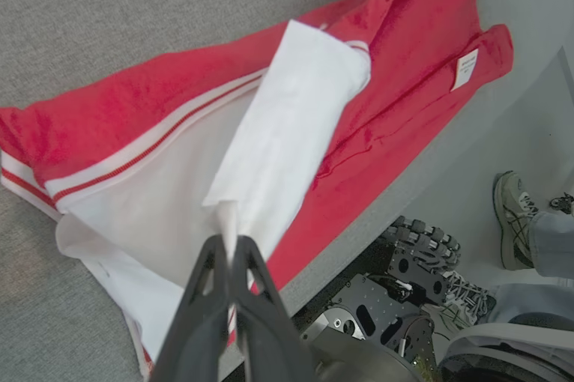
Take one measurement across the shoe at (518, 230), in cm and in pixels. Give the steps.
True span ≈ 27.8 cm
Endpoints: (511, 171), (524, 268)
Span in pixels = sqrt((524 - 511)^2 + (268 - 171)^2) = 98 px
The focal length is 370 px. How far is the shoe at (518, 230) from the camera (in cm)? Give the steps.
Depth = focal length * true span / span in pixels = 370 * 27.8 / 98 = 105.0 cm
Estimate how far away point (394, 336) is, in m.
0.66
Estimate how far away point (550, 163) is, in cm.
119.0
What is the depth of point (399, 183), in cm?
34.3
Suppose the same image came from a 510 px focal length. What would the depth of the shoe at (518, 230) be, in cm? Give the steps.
Depth = focal length * true span / span in pixels = 510 * 27.8 / 98 = 144.7 cm
